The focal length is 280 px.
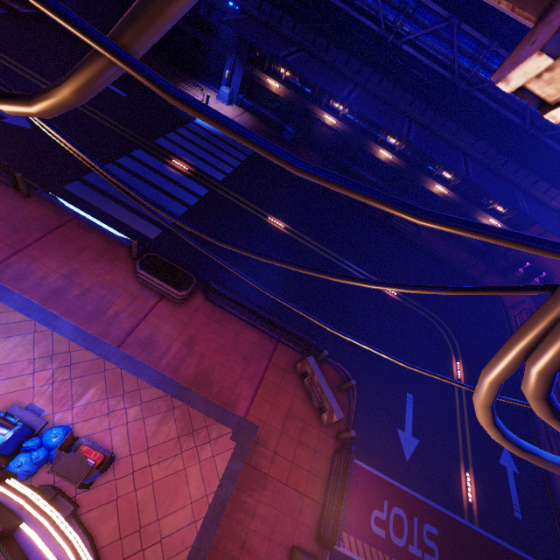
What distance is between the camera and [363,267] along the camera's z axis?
1752 cm

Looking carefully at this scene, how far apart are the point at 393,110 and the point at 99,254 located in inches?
762

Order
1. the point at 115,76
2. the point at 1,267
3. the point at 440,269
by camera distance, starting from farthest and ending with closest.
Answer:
1. the point at 440,269
2. the point at 1,267
3. the point at 115,76

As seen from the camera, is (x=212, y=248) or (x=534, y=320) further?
(x=212, y=248)

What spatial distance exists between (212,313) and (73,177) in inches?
368

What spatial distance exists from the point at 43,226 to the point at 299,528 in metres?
14.1

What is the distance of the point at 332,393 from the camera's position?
11.6 meters

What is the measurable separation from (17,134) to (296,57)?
15457mm

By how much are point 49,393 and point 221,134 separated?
721 inches

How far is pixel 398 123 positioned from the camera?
1728 cm

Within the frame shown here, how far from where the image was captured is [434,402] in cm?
1360

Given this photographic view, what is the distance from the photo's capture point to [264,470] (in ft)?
30.0

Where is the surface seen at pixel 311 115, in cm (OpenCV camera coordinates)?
(246, -1272, 2159)

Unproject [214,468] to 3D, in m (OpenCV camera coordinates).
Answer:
(-2.02, 5.84, 8.67)

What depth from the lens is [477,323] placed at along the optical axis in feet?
61.5

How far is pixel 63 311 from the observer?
957 cm

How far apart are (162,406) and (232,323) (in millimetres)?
3935

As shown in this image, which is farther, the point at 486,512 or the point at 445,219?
the point at 486,512

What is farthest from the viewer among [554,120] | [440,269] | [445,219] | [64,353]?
[440,269]

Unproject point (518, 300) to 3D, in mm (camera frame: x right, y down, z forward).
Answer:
(19014, 1640, 22328)

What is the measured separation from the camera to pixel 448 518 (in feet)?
35.1

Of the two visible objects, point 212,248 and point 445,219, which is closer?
point 445,219

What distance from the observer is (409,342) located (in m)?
15.3
